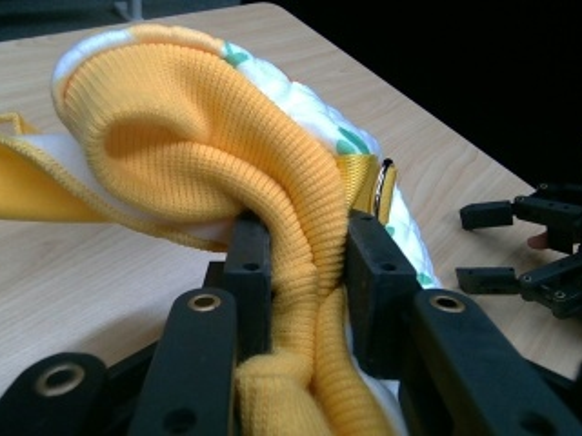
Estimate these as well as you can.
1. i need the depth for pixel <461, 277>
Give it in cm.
31.0 cm
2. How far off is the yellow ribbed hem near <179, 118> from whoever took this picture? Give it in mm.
85 mm
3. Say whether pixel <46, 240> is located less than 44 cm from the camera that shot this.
yep
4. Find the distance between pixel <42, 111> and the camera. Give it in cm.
31.1 cm
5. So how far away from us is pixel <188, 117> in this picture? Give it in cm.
8.6 cm
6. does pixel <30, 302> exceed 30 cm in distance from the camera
nope
